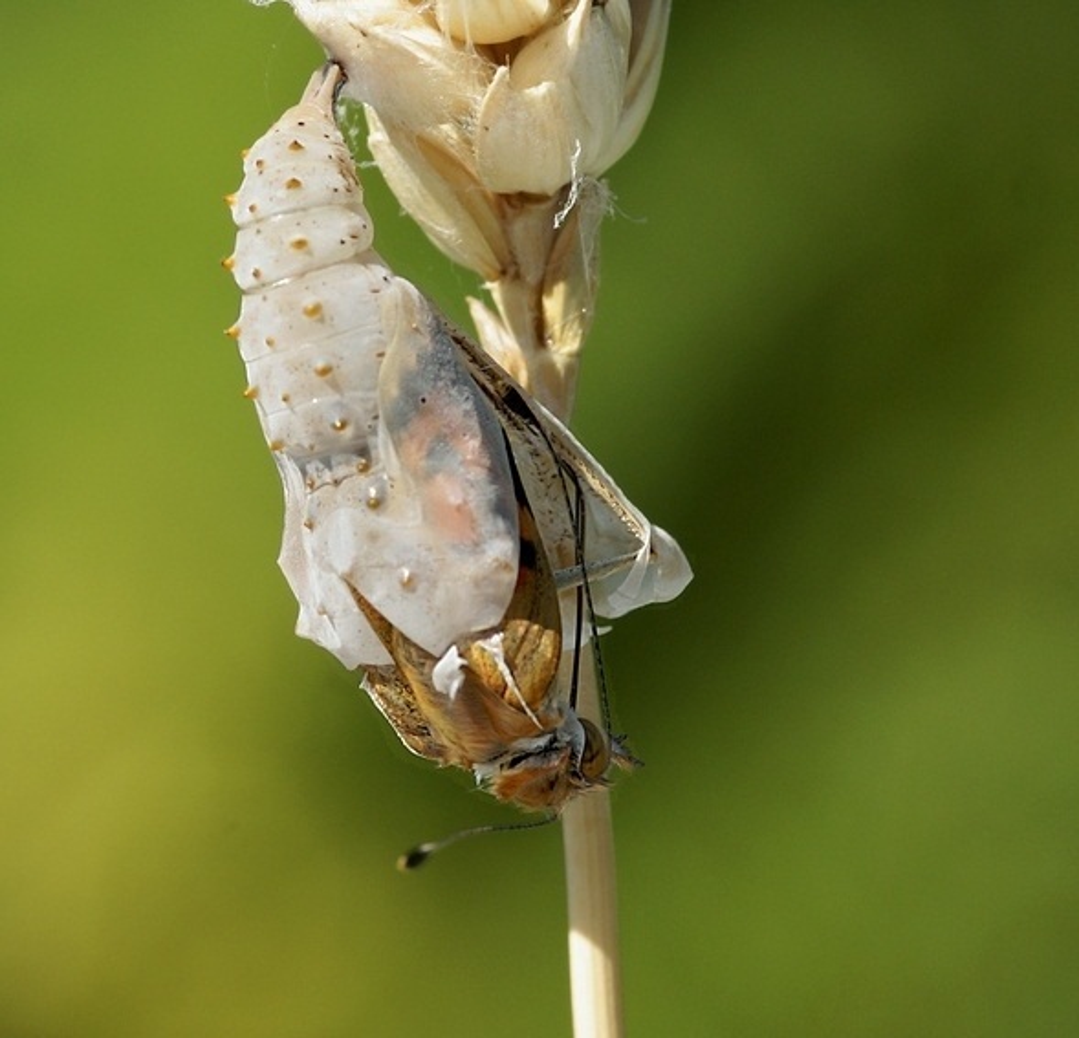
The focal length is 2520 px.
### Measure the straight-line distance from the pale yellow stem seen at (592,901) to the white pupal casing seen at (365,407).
2.0 centimeters

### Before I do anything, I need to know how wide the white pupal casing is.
0.8 centimeters

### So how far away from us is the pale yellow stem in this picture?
8.9 centimeters

